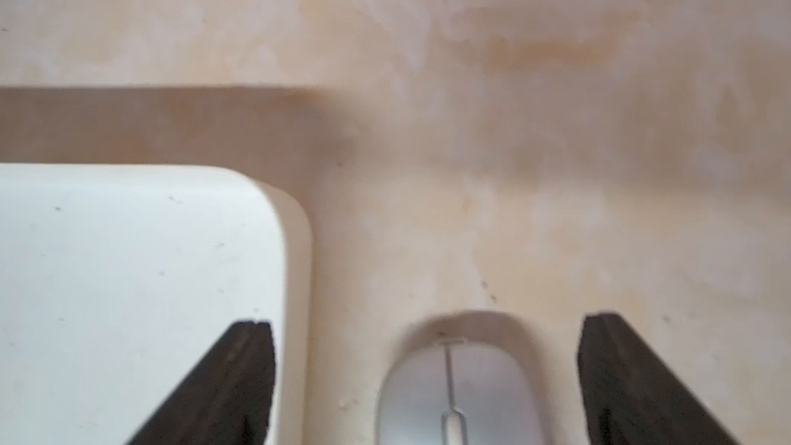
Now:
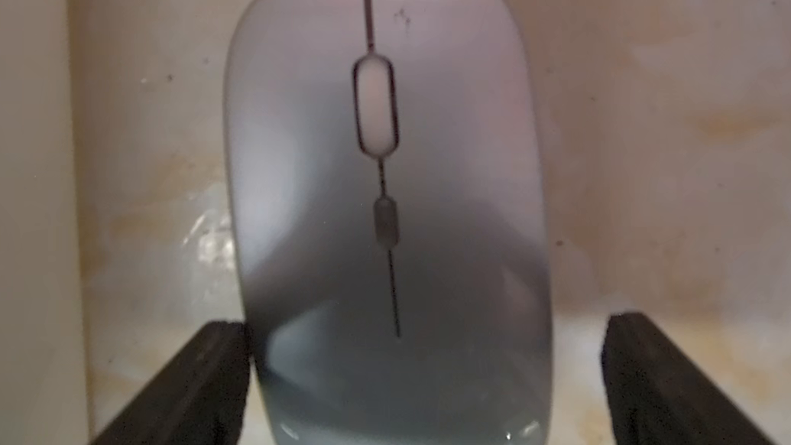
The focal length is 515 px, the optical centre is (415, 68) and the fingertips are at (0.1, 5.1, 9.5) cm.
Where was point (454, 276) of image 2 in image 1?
out of view
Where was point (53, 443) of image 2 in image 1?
out of view
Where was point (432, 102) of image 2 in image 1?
[486, 432]
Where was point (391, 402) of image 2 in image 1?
out of view
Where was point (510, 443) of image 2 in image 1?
out of view
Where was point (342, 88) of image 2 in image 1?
[437, 432]
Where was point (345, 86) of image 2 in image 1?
[439, 430]
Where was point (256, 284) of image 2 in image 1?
out of view
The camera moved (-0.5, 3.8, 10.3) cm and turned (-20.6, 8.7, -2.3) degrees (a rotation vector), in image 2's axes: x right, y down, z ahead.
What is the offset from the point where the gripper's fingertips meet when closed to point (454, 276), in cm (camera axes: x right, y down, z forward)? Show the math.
Match in image 1: out of view, so can't triangulate
Depth by eye: about 8.6 cm
Right of the camera: about 0.6 cm
Down from the camera: about 3.2 cm
Offset = (right, down, depth) - fingertips = (0.6, 3.2, 8.6) - (0.1, 5.1, 9.5) = (0.5, -1.9, -0.9) cm
Between the fingers? no
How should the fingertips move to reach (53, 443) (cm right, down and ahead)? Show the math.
Match in image 1: out of view, so can't triangulate
Depth by eye: about 10.0 cm
Right of the camera: about -7.1 cm
Down from the camera: about 6.8 cm
Offset = (right, down, depth) - fingertips = (-7.1, 6.8, 10.0) - (0.1, 5.1, 9.5) = (-7.2, 1.7, 0.5) cm
Between the fingers? no
